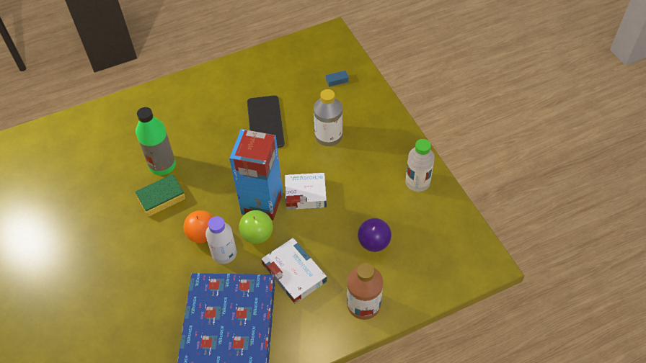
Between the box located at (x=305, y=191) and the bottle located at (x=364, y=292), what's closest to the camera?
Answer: The bottle.
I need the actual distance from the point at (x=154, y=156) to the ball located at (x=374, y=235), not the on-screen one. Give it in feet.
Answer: Around 1.6 feet.
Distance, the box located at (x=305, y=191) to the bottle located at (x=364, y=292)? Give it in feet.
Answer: Around 1.0 feet.
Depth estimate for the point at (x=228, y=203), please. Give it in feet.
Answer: Around 4.9 feet.
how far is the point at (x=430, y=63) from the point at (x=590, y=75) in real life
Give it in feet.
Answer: Around 2.0 feet.
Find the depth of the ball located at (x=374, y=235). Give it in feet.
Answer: Around 4.5 feet.
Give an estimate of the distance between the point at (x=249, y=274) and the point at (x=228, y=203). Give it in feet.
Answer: Around 0.7 feet.
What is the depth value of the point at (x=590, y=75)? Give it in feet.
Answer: Around 9.1 feet.
